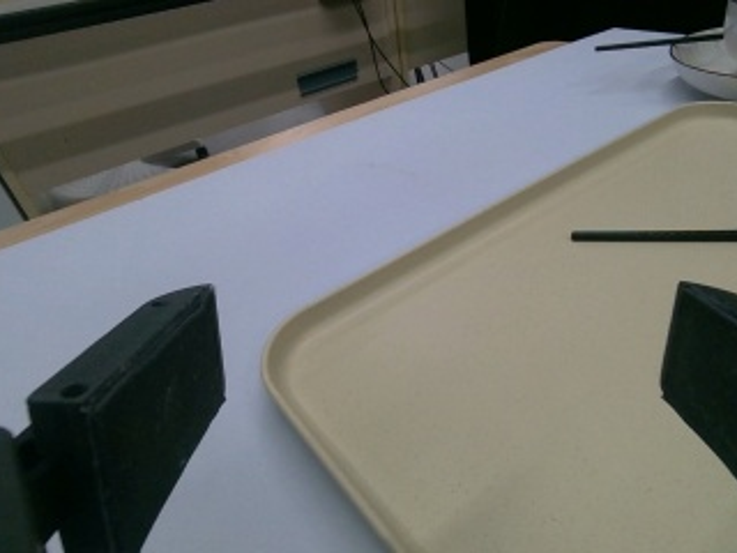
Pixel column 314, row 201 is how far from the camera (mm)?
The depth is 341 mm.

Which is the far one, pixel column 8, row 130 or pixel column 307, row 139?
Pixel column 8, row 130, by depth.

Which of pixel column 468, row 372 and pixel column 79, row 120 is the camera farther from?
That's pixel column 79, row 120.

